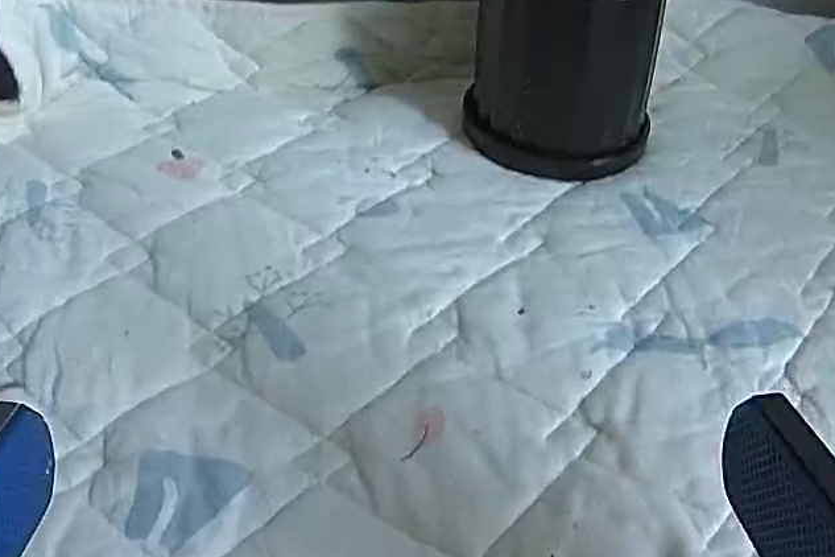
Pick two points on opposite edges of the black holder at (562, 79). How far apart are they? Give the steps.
Physical size ≈ 9.9 cm
Edges: (476, 54), (651, 78)
Apparent size = √((651 - 476)² + (78 - 54)²) = 177 px
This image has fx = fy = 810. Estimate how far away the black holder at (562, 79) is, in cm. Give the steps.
Depth = focal length × physical size / apparent size = 810 × 9.9 / 177 = 45.3 cm
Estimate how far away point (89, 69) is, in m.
0.506
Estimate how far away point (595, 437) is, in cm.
30.0
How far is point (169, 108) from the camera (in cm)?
50.3
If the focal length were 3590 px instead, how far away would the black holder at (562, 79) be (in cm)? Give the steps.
Depth = focal length × physical size / apparent size = 3590 × 9.9 / 177 = 200.8 cm
